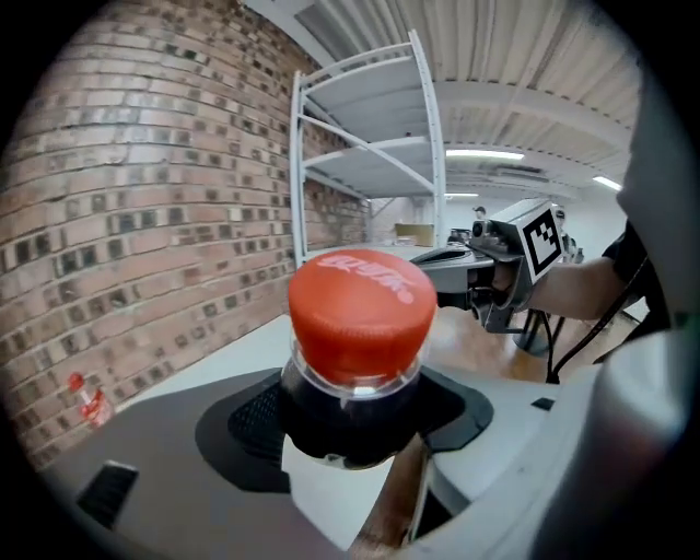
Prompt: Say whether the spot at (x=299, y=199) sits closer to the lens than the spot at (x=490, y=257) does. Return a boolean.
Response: False

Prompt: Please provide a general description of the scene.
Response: A wide-angle view shows a bottle with a red cap held close to the camera between dark gripper fingers. A brick wall stands on the left with a tall metal shelving unit beside it, and a person's arm with a device bearing a black-and-white square marker appears on the right. Another bottle with red on it is visible near the wall at the lower left.

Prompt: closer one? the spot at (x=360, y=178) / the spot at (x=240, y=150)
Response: The spot at (x=240, y=150).

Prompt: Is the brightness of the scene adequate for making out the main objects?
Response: Yes, the scene is brightly lit and the main objects are easy to make out.

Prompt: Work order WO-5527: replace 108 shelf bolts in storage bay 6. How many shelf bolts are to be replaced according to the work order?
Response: The work order calls for the replacement of 108 shelf bolts.

